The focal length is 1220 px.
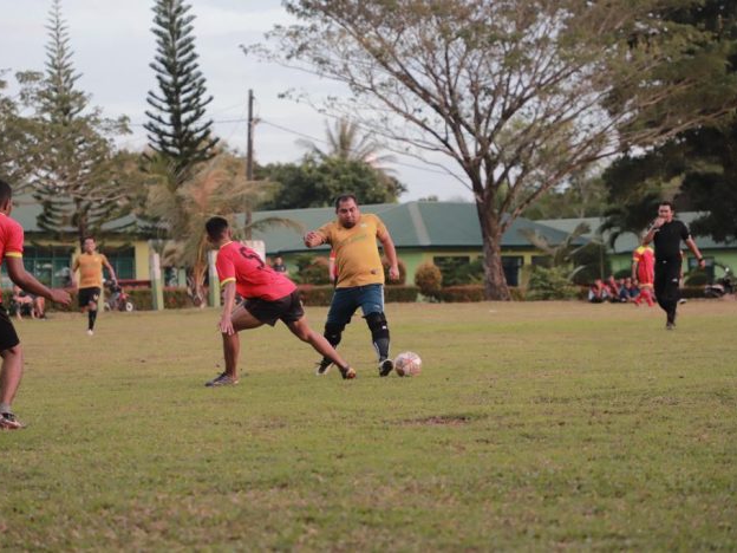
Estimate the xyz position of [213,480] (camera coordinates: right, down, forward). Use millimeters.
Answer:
(-802, 1051, 6274)

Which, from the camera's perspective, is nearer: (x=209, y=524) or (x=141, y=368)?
(x=209, y=524)

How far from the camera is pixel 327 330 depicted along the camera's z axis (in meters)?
12.8

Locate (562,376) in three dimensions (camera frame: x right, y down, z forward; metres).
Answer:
(1.85, 0.95, 11.58)

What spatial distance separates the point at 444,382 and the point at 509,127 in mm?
47612

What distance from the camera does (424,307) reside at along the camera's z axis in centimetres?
3911

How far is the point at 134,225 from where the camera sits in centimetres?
5725

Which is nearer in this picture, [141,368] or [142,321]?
[141,368]

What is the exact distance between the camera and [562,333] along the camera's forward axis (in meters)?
19.9

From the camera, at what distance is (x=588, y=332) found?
1984 cm

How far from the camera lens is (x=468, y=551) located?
4840 mm

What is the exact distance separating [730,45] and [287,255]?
2585cm

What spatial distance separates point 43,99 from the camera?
4702 centimetres

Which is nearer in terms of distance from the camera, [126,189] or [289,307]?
[289,307]

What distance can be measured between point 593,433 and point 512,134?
153 ft

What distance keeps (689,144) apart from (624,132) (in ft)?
10.7

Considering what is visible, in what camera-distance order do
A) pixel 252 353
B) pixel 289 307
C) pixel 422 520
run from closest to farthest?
pixel 422 520, pixel 289 307, pixel 252 353

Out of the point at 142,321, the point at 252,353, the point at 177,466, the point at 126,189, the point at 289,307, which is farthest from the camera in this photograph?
the point at 126,189

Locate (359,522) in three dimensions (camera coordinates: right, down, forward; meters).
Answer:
(-0.04, 1.07, 5.30)

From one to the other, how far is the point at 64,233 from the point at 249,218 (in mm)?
10957

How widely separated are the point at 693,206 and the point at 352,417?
3900cm

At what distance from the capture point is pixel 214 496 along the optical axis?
19.2 feet

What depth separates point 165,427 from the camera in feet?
27.7
